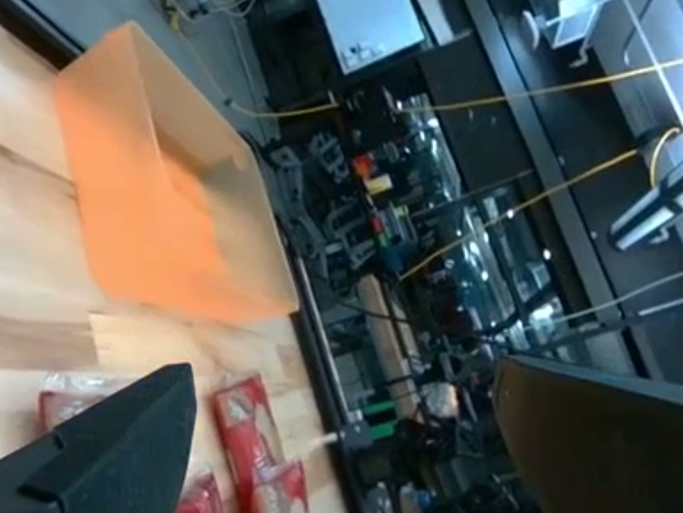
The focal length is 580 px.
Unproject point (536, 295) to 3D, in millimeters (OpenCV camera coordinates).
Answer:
(1196, 248, 3668)

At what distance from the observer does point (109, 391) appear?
30.8 centimetres

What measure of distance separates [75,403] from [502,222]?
3.71 metres

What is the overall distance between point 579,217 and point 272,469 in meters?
3.79

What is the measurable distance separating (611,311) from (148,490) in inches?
159.61

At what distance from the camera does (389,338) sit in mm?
2198

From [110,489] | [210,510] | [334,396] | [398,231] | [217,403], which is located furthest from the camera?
[398,231]

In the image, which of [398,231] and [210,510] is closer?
[210,510]

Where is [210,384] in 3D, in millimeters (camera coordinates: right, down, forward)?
(-112, 109, 477)

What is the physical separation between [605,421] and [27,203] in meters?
0.34

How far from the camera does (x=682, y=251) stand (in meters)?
3.90

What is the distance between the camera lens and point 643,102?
402.0 cm

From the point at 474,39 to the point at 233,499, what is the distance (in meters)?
4.20

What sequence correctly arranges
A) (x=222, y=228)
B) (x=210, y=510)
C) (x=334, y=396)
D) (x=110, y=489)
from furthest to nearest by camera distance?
(x=334, y=396), (x=222, y=228), (x=210, y=510), (x=110, y=489)

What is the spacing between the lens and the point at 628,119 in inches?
159.55

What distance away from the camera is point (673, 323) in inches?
147.54

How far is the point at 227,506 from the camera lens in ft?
1.36

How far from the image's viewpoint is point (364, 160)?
11.965 ft

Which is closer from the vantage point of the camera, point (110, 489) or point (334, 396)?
point (110, 489)

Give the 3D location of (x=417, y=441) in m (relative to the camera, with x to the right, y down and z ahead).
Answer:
(0.100, 0.247, 0.767)

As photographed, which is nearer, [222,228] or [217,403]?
[217,403]

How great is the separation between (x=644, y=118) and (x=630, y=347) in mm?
1521

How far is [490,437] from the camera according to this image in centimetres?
75.0
